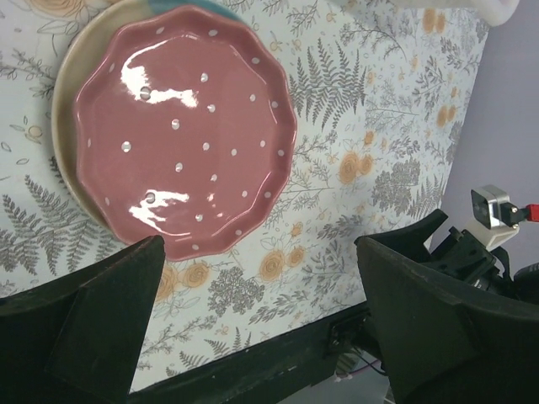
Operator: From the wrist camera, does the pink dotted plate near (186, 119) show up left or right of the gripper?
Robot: Horizontally, the pink dotted plate near (186, 119) is offset from the gripper to the left.
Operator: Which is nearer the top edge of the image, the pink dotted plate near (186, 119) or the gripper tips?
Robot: The pink dotted plate near (186, 119) is nearer the top of the image than the gripper tips.
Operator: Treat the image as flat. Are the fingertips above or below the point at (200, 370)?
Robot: The fingertips appear above the point at (200, 370) in the image.
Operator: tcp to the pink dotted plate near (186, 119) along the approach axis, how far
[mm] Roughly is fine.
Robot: Along where the gripper points, the separation between its tips and the pink dotted plate near (186, 119) is 136 millimetres.
